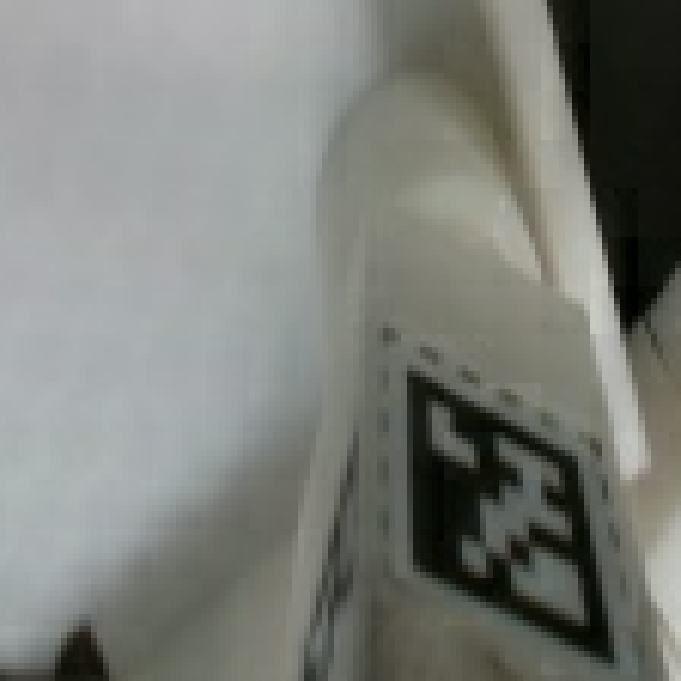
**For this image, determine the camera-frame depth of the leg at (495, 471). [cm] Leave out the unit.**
9.7

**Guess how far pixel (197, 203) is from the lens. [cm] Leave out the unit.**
15.3

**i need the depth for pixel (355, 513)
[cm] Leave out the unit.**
8.7

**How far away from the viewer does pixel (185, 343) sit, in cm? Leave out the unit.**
15.9

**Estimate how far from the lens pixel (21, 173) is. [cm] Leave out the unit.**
14.9

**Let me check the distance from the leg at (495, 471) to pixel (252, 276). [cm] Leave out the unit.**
7.0

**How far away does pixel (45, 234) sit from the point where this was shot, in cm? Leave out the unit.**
15.1

